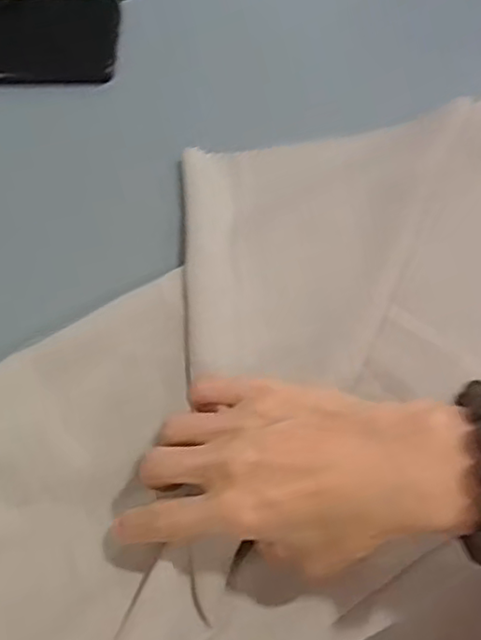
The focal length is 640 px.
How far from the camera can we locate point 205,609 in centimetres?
34.3

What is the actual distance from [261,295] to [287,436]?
0.400ft

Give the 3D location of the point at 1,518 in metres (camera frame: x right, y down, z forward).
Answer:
(-0.139, 0.115, 0.372)

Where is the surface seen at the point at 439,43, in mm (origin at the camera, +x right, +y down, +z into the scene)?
(158, -220, 504)

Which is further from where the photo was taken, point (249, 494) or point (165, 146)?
point (165, 146)

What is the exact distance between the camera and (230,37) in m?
0.522

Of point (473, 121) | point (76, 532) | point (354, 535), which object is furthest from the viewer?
point (473, 121)

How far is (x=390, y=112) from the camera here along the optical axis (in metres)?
0.527

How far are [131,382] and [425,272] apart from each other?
0.198 metres

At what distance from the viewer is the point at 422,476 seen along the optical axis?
276 mm

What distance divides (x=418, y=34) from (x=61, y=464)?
0.420 meters

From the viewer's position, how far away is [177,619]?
1.126ft

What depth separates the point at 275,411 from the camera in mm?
315

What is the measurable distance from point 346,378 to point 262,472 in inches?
4.46

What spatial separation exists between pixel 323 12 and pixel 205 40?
0.326 ft

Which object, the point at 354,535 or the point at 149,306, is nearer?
the point at 354,535

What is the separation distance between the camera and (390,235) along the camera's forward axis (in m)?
0.417

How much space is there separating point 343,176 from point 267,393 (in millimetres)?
182

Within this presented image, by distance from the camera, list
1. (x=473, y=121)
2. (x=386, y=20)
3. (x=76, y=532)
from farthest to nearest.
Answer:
1. (x=386, y=20)
2. (x=473, y=121)
3. (x=76, y=532)

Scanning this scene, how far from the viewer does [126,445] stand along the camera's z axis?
38.4cm

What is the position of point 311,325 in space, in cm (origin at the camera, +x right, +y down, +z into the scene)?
(4.4, 0.3, 39.7)

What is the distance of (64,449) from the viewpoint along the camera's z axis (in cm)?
38.1

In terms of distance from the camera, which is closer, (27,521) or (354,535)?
(354,535)
